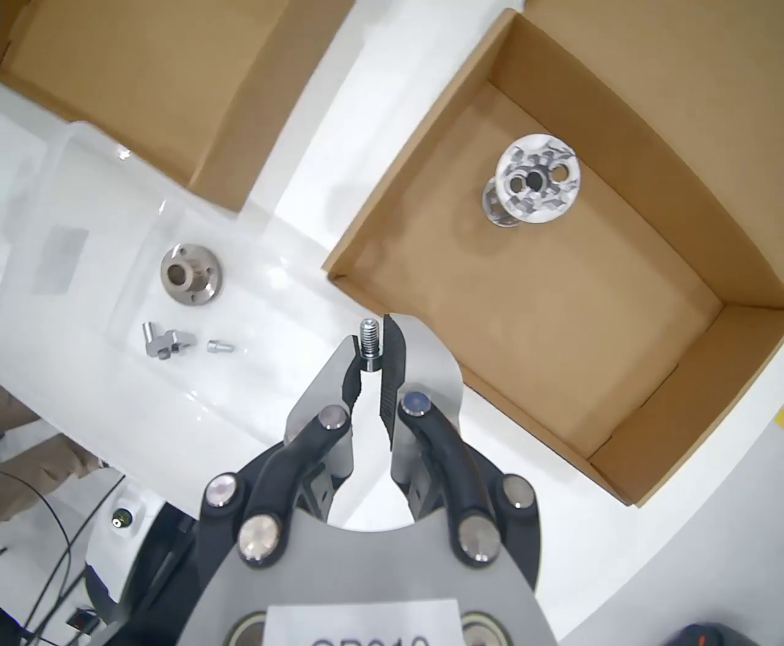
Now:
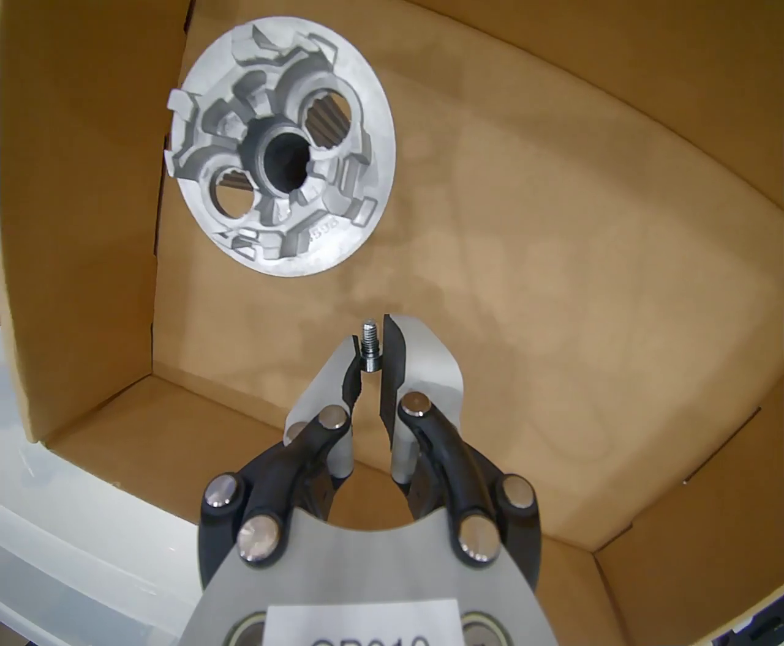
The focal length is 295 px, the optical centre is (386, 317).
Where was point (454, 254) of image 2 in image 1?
[548, 250]
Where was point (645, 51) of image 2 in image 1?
[644, 188]
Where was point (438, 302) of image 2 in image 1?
[535, 272]
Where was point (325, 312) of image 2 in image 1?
[476, 264]
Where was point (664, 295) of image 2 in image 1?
[634, 292]
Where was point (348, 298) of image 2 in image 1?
[491, 259]
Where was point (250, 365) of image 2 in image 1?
[418, 286]
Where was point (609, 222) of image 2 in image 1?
[615, 253]
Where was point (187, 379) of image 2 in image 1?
[368, 288]
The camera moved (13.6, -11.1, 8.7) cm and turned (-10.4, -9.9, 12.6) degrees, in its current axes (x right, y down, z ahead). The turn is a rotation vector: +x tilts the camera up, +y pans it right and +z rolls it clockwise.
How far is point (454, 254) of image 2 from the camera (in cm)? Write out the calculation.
In image 1: (548, 250)
Lens distortion: small
With the camera's turn undone = (548, 250) rotated by (10.4, 9.9, -12.6) degrees = (609, 130)
Shift in x = 609 - 454 = 155 px
Pixels from centre = 609 - 386 = 223 px
Depth = (focal length * move right - pixels from centre * move ahead) / shift = (295 * 13.6 - 223 * 8.7) / 155 = (4012 - 1940.1) / 155 = 2071.9 / 155 = 13.4 cm
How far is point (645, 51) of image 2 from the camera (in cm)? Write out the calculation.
In image 1: (644, 188)
Lens distortion: too large to triangulate
Estimated depth ≈ 7.1 cm
